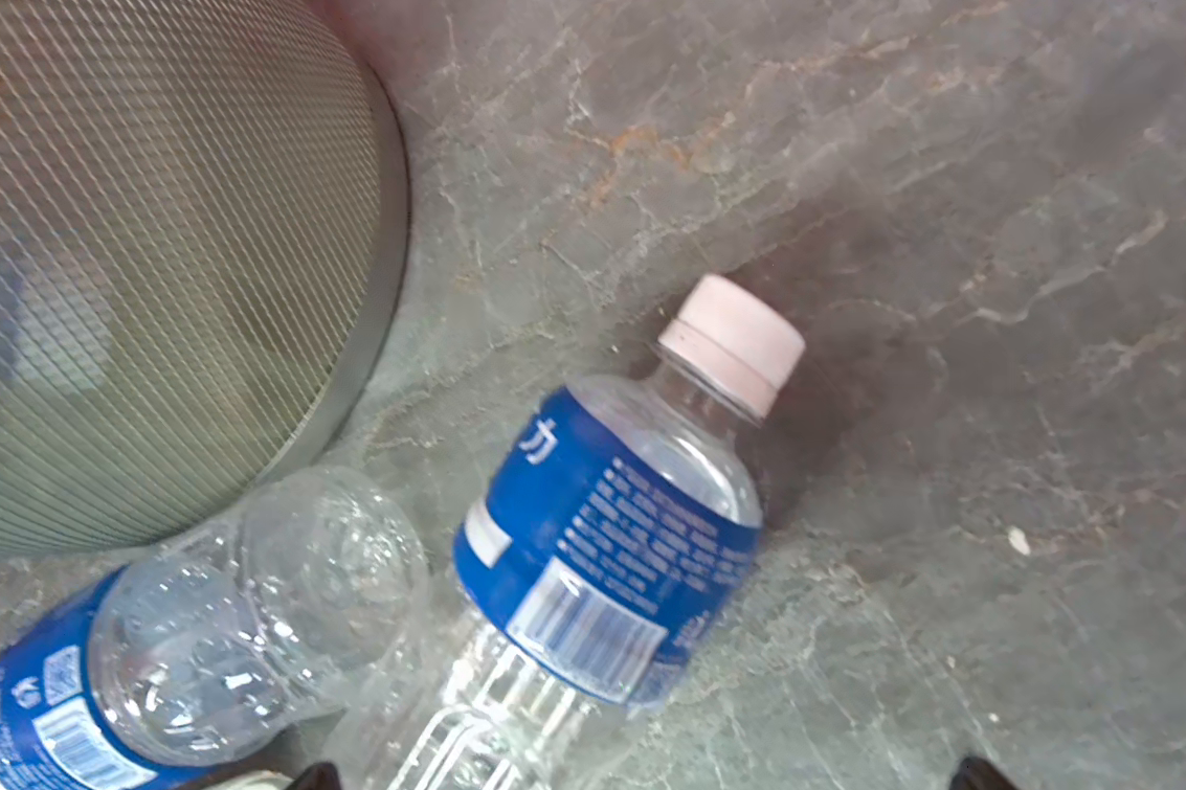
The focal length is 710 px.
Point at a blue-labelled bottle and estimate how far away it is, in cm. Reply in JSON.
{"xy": [609, 536], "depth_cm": 14.6}
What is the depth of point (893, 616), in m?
0.182
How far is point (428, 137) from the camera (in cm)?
26.4
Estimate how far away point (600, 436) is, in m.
0.150
